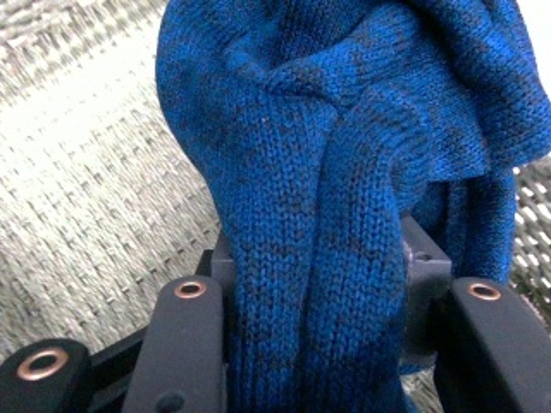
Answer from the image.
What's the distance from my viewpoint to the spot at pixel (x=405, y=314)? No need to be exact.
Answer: 3 inches
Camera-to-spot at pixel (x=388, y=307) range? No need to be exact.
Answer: 3 inches
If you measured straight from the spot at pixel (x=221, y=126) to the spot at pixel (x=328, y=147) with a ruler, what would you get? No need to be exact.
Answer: 1 inch
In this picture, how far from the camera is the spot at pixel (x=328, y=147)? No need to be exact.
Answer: 3 inches
